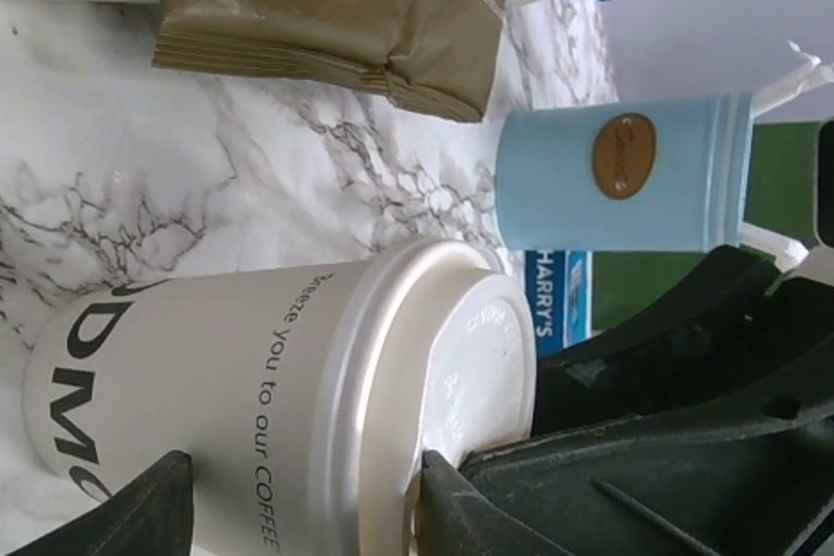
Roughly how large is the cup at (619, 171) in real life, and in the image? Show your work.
Physical size ≈ 15.5 cm
Endpoints: (498, 171), (746, 171)
Size in the image = 746 - 498 = 248 px
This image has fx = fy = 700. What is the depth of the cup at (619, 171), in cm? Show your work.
Depth = focal length · physical size / size in the image = 700 · 15.5 / 248 = 43.8 cm
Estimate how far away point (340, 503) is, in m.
0.122
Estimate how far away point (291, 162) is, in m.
0.282
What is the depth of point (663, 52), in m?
0.793
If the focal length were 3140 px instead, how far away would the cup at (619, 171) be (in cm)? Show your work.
Depth = focal length · physical size / size in the image = 3140 · 15.5 / 248 = 196.2 cm
